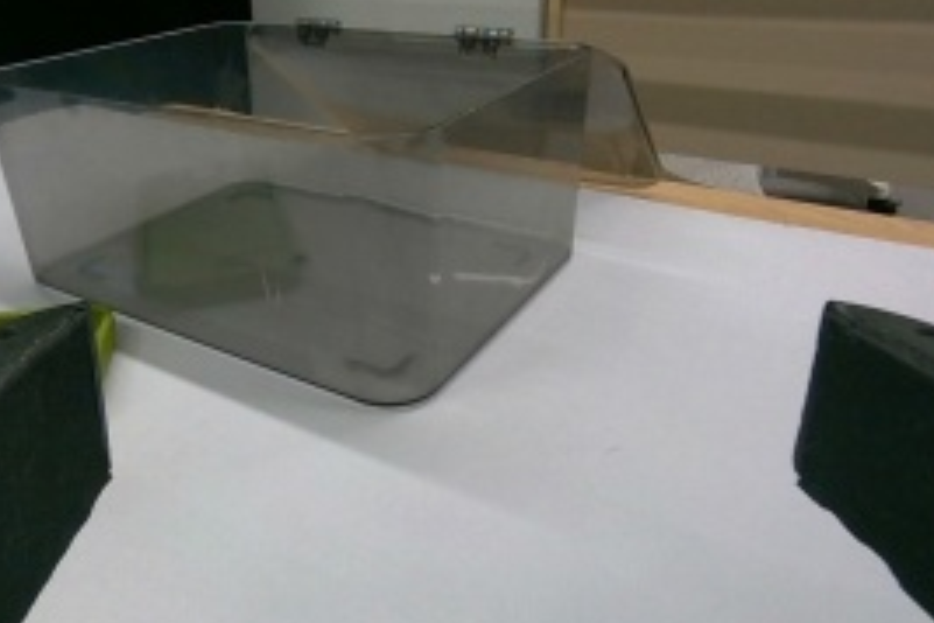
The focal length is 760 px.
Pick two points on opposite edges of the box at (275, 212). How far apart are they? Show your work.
True size ≈ 24.9 cm
Endpoints: (15, 206), (571, 220)
Apparent size = √((571 − 15)² + (220 − 206)²) = 556 px
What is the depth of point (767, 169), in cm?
136.7
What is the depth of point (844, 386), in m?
0.08
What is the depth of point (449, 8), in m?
1.53
